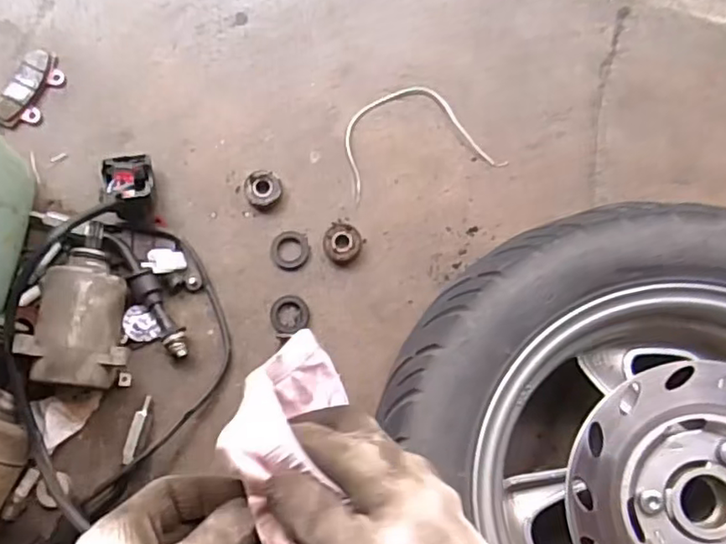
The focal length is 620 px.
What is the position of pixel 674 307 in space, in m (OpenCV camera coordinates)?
(0.211, 0.026, 0.435)

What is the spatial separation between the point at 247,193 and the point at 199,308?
104 millimetres

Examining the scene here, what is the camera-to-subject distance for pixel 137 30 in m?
0.57

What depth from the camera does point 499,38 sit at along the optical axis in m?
0.57

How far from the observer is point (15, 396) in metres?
0.44

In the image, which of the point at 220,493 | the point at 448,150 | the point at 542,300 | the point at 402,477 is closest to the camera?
the point at 402,477

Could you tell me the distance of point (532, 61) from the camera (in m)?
0.57

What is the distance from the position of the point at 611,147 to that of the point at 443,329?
0.26 meters

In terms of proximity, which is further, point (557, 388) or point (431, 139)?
point (431, 139)

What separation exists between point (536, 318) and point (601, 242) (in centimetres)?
6.7

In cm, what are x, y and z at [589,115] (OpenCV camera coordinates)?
(19.4, -13.2, 56.5)

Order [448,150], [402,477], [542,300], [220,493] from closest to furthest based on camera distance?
[402,477]
[220,493]
[542,300]
[448,150]

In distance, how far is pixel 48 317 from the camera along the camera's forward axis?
17.80 inches

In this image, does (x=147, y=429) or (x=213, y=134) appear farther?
(x=213, y=134)

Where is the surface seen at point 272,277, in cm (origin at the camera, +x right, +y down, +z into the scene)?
(-7.5, 0.6, 51.4)

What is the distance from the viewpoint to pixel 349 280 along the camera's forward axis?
20.31 inches

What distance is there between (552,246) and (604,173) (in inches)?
6.40

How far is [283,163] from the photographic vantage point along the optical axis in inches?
21.29

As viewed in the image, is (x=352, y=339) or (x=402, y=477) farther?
(x=352, y=339)

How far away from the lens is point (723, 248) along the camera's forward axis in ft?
1.38

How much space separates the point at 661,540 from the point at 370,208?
320mm

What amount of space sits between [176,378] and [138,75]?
27.3 cm

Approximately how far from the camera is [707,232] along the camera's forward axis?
42.7 centimetres
